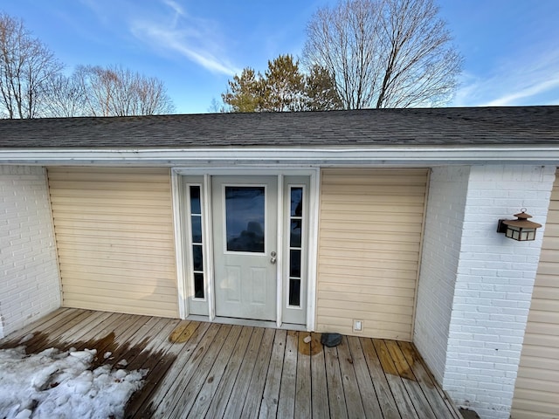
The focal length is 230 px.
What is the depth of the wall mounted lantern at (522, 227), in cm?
164.4
